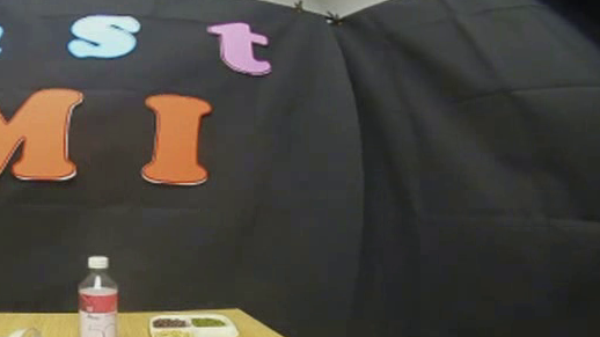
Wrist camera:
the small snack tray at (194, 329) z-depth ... 592 mm.
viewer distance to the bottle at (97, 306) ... 449 mm.
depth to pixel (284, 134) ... 1003 mm.
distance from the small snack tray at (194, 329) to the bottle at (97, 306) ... 206 mm.
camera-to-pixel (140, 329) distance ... 592 mm.
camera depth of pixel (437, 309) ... 858 mm.
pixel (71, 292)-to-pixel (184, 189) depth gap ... 181 mm.
